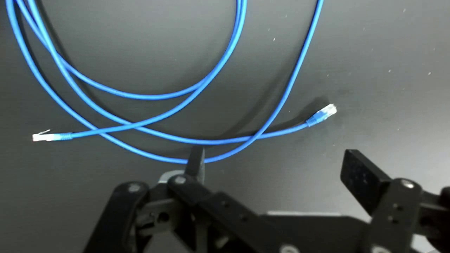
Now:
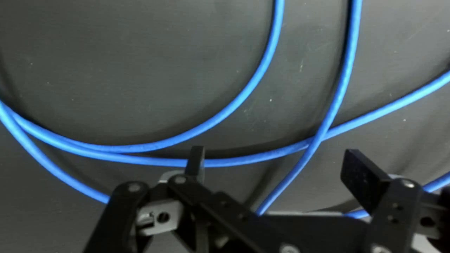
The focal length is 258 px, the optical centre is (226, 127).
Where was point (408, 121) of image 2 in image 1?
[400, 128]
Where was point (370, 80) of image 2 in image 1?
[376, 119]
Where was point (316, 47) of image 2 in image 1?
[347, 117]
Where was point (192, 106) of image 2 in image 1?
[299, 161]
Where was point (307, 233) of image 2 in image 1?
on the gripper
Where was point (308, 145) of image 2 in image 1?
hidden
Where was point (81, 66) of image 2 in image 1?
[245, 164]
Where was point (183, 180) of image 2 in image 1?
on the gripper
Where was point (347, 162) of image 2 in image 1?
on the gripper
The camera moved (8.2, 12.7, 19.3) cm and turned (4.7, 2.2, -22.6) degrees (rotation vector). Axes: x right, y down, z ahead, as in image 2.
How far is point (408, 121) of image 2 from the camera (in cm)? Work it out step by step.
Same point in image 1: (400, 128)
Lens distortion: small
Corrected for the turn = (400, 128) rotated by (-4.7, -2.2, 22.6) degrees = (371, 213)
Disparity in y = 213 − 121 = 92 px
Pixels from centre = 213 − 127 = 86 px
Depth = (focal length × move down − pixels from centre × move ahead) ÷ disparity = (258 × 12.7 − 86 × 19.3) ÷ 92 = (3276.6 − 1659.8) ÷ 92 = 1616.8 ÷ 92 = 17.6 cm
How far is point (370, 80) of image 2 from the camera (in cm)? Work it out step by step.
Same point in image 1: (376, 119)
Lens distortion: small
Corrected for the turn = (376, 119) rotated by (-4.7, -2.2, 22.6) degrees = (352, 195)
Disparity in y = 195 − 80 = 115 px
Pixels from centre = 195 − 127 = 68 px
Depth = (focal length × move down − pixels from centre × move ahead) ÷ disparity = (258 × 12.7 − 68 × 19.3) ÷ 115 = (3276.6 − 1312.4) ÷ 115 = 1964.2 ÷ 115 = 17.1 cm
